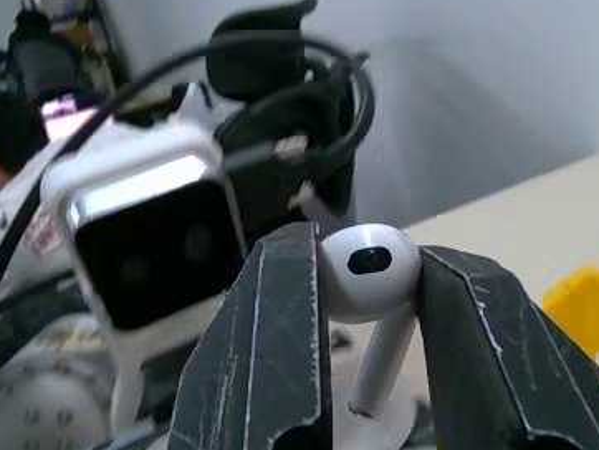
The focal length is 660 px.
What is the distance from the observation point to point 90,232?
0.17 metres

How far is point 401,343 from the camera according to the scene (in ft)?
0.37

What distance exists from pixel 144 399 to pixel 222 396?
6.74 inches

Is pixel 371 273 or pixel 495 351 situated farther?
pixel 371 273

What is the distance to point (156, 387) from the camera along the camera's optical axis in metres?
0.21

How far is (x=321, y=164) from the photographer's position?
0.20 meters

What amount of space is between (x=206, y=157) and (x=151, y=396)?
90 millimetres

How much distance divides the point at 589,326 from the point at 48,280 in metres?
0.35

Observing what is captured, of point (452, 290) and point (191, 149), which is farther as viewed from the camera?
point (191, 149)

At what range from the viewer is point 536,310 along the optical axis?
7.4 centimetres

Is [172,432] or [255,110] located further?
[255,110]

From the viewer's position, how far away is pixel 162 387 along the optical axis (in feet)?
0.71

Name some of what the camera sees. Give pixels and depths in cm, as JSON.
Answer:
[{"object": "earbuds", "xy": [368, 280], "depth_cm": 9.6}]

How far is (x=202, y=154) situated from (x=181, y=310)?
44 mm

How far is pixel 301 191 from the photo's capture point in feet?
0.67

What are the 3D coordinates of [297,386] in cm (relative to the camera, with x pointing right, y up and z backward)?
(0.0, -1.5, -6.2)

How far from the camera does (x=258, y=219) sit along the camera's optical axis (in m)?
0.20

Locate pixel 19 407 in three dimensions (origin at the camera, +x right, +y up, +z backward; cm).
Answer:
(-10.9, -7.1, -25.8)
